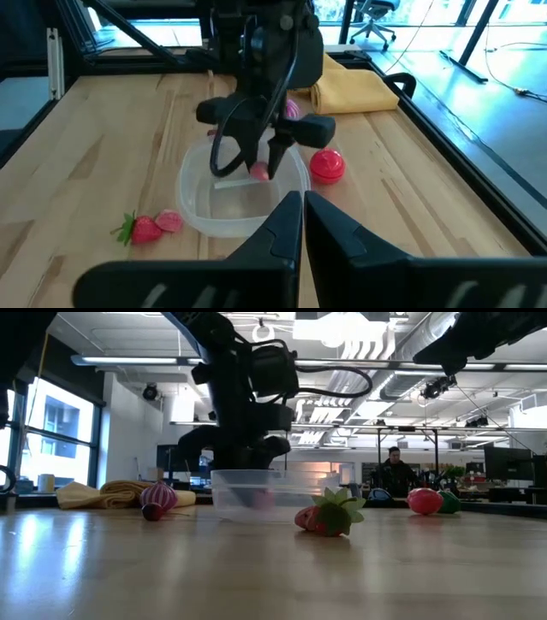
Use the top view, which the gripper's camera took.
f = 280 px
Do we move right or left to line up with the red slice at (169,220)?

left

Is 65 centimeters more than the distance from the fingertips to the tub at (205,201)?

yes

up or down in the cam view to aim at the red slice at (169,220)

down

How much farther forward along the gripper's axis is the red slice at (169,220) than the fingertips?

roughly 20.7 centimeters

